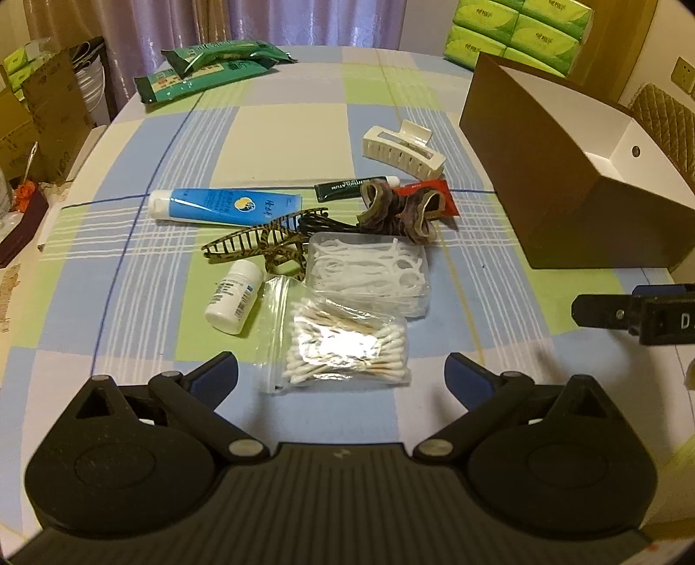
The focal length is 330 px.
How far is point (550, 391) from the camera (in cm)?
7.9
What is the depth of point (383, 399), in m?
0.197
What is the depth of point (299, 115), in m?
0.375
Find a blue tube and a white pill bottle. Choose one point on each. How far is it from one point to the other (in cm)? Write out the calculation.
Blue tube: at (235, 207), depth: about 26.8 cm
White pill bottle: at (228, 310), depth: about 19.7 cm
Offset across the image: about 8.5 cm
Depth offset = 26.8 - 19.7 = 7.1 cm
Straight-line distance = sqrt(offset across the image^2 + depth offset^2) = sqrt(8.5^2 + 7.1^2) = 11.1 cm
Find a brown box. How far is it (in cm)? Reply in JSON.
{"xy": [587, 191], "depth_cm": 18.5}
